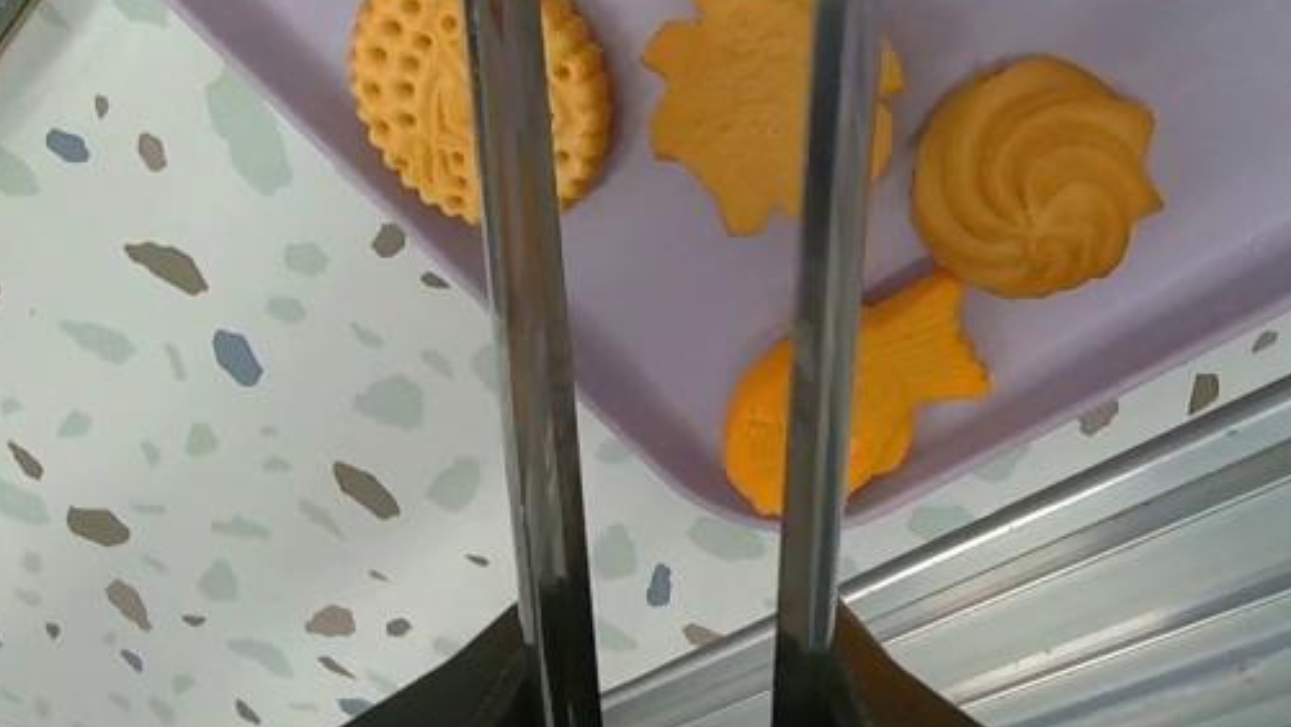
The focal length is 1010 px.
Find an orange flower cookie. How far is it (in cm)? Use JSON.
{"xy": [1032, 192], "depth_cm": 16.2}
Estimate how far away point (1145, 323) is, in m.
0.186
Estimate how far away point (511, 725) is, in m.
0.096
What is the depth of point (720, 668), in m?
0.274
